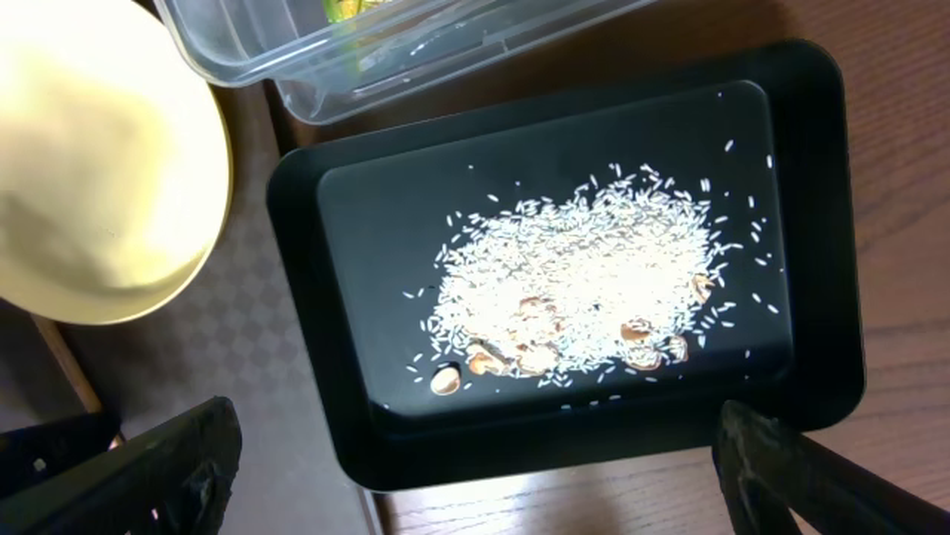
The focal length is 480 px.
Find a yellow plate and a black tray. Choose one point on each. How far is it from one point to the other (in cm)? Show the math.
Yellow plate: pixel (116, 161), depth ≈ 27.5 cm
Black tray: pixel (364, 193), depth ≈ 26.9 cm
Gap across the image ≈ 14.7 cm
Depth gap = 27.5 − 26.9 = 0.6 cm
Straight-line distance = √(gap across the image² + depth gap²) = √(14.7² + 0.6²) = 14.7 cm
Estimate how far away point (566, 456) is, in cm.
26.5
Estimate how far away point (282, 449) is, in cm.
30.2
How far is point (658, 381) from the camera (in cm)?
27.7
